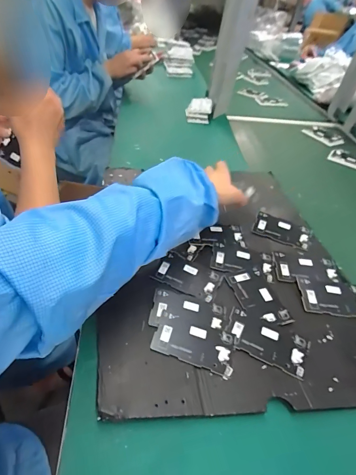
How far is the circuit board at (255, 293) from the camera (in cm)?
43.1
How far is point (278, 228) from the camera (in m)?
0.544
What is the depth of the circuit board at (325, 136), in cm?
93.1
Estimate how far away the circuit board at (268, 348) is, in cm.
38.4
